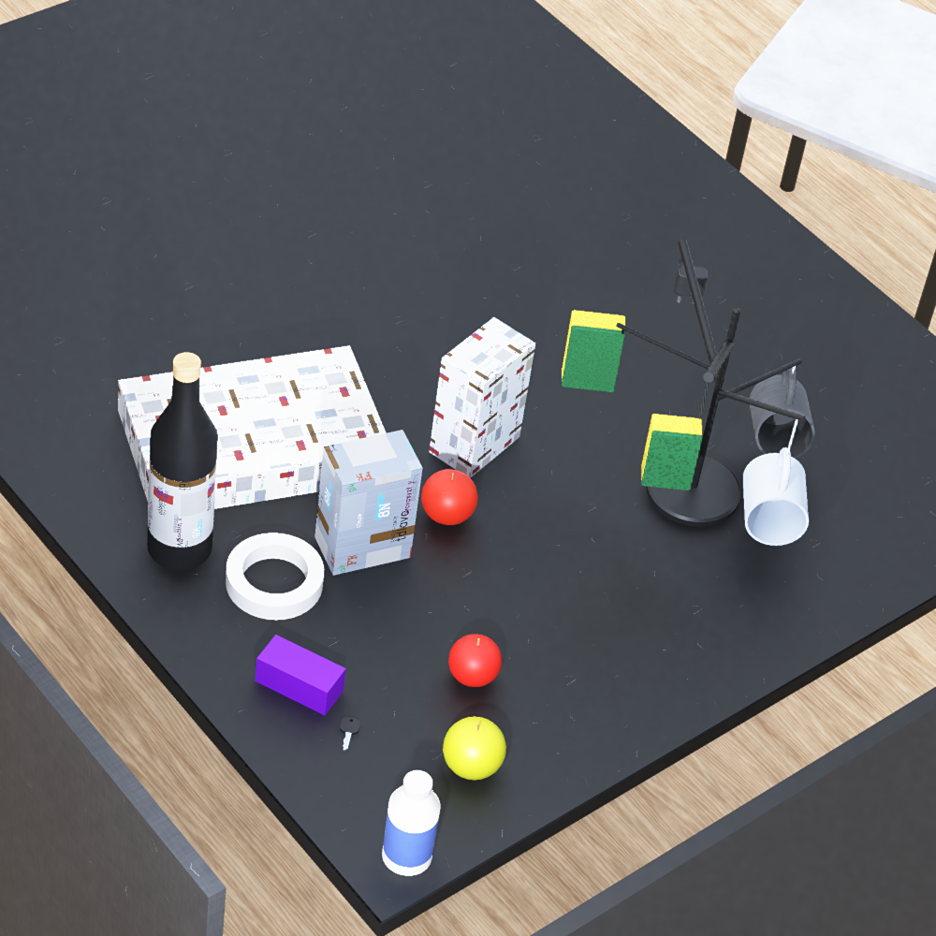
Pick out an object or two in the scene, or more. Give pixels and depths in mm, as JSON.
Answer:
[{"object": "key", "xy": [349, 729], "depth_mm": 2931}, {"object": "mug", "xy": [775, 499], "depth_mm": 3099}]

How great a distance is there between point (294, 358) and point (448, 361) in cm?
23.4

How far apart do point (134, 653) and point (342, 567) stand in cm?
93.4

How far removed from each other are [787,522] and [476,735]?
528 millimetres

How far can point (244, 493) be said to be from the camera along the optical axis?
3.140 meters

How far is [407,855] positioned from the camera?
109.51 inches

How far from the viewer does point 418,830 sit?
9.026 ft

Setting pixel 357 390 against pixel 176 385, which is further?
pixel 357 390

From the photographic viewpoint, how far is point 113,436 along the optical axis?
3.208 meters

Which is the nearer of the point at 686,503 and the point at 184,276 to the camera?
the point at 686,503

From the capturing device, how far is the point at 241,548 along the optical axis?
10.079 feet

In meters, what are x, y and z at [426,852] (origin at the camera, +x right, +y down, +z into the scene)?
(-0.044, 0.406, 2.789)

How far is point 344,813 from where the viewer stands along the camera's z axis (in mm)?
2856

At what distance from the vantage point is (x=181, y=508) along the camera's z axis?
117.92 inches

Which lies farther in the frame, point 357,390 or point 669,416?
point 357,390

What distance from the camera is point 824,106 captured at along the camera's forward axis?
14.047ft

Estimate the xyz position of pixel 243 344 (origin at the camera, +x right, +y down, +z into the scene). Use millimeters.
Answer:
(-284, -156, 3343)

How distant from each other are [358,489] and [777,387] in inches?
22.37
